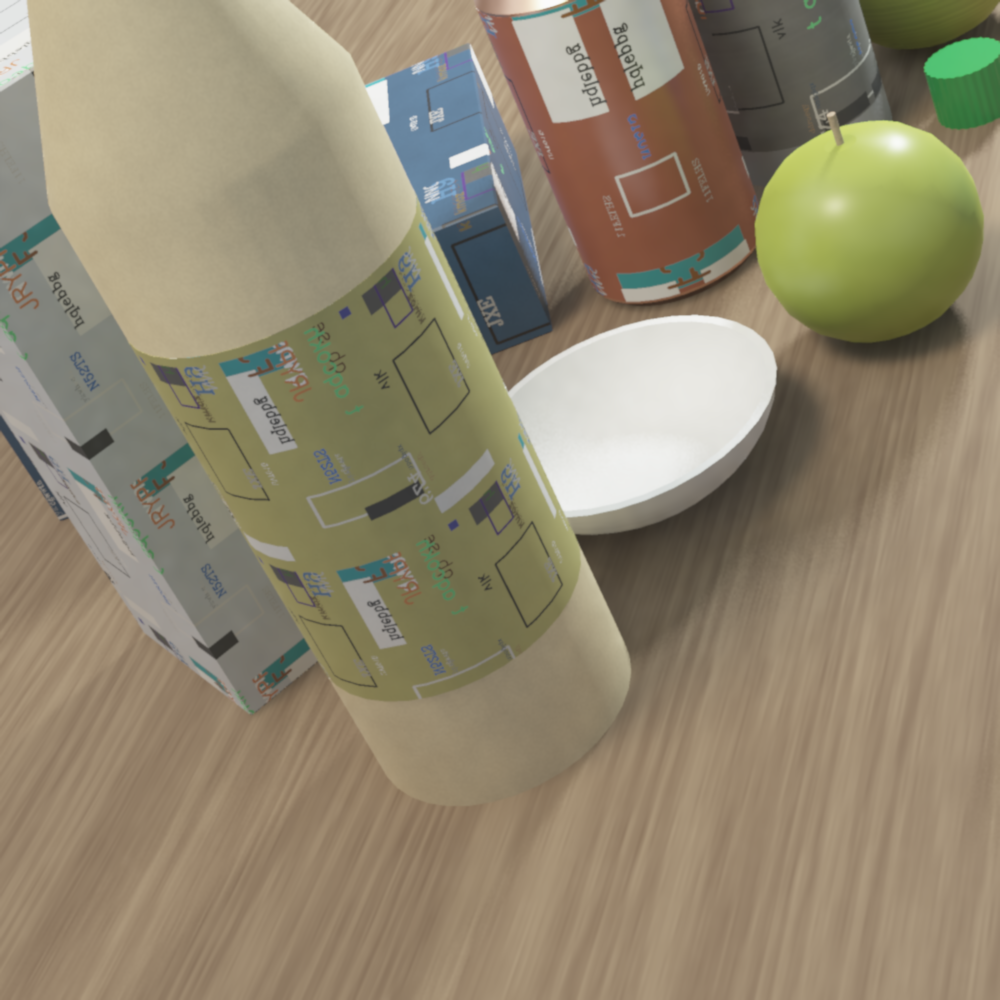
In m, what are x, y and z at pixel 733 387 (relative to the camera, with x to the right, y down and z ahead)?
(0.073, -0.035, 0.584)

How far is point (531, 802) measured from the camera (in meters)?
0.489

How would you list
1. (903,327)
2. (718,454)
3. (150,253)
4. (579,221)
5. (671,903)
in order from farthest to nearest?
(579,221)
(903,327)
(718,454)
(671,903)
(150,253)

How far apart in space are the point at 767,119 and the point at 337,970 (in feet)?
1.173

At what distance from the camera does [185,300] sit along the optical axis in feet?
1.338

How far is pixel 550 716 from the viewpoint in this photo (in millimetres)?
485

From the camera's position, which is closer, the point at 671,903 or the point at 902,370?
the point at 671,903

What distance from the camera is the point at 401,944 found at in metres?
0.467

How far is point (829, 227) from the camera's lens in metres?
0.553

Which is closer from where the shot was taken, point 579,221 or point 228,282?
point 228,282

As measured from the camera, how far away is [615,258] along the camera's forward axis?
65.1cm

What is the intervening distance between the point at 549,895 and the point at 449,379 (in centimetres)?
12.9

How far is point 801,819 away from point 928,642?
0.063 m

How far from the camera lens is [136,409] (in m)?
0.514

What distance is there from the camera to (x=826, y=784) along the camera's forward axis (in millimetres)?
455

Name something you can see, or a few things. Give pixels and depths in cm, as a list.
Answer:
- bowl [647, 417]: 60.2 cm

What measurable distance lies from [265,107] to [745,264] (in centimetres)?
30.0

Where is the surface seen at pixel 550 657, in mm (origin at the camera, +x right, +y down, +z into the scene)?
(13, 40, 479)
